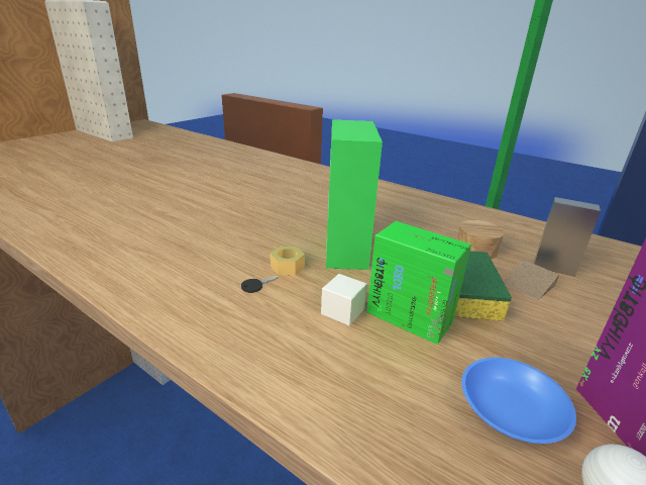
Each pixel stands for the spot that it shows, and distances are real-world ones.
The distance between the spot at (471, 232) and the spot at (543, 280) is 0.108 meters.
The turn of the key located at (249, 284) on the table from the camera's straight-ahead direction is 35°.
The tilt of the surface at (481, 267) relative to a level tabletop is 0°.
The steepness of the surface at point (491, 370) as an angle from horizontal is 47°.
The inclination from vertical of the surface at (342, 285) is 90°.
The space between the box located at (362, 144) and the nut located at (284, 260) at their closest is 0.028 meters.
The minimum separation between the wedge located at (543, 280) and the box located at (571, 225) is 0.024 meters.
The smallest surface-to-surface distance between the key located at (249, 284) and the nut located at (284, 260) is 0.006 meters.
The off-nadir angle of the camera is 62°.
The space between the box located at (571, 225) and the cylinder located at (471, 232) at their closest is 0.047 meters.
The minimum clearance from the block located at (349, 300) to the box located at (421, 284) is 0.005 meters.
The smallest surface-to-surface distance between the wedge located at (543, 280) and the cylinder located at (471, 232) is 0.039 meters.
